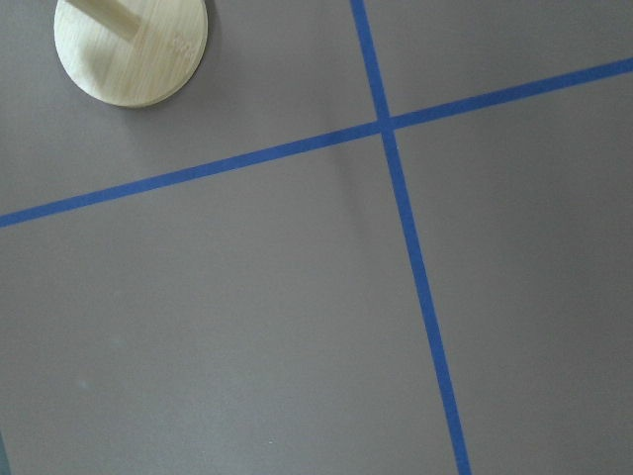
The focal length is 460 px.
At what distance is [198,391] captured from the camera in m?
0.40

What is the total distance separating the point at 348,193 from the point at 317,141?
4.9cm

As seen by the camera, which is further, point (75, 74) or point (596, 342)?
point (75, 74)

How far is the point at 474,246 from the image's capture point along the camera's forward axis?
36.1 cm

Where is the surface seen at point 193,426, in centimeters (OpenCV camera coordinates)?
(-10.8, 16.2, 40.1)

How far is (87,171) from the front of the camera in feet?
1.30

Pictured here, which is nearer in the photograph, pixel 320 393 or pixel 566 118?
pixel 566 118

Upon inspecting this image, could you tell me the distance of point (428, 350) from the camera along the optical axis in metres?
0.37

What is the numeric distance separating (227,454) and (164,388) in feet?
0.26

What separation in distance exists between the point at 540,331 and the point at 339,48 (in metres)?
0.27

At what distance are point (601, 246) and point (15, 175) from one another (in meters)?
0.49

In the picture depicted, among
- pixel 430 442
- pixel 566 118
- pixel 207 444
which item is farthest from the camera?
pixel 207 444

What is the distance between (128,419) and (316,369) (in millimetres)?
177

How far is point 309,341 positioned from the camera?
1.258ft

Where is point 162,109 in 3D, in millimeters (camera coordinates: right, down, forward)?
(-129, -109, 385)

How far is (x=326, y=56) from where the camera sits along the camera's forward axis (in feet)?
1.20

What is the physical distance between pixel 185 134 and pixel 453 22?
0.23 meters

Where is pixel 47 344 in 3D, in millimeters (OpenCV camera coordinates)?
(-242, 94, 413)

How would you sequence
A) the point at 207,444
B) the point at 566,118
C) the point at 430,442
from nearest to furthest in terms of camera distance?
the point at 566,118, the point at 430,442, the point at 207,444

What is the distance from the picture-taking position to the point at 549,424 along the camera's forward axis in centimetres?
36.4

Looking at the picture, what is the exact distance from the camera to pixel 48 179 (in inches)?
15.82

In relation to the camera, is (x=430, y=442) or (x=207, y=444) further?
(x=207, y=444)

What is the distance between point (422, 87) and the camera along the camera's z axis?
358 millimetres
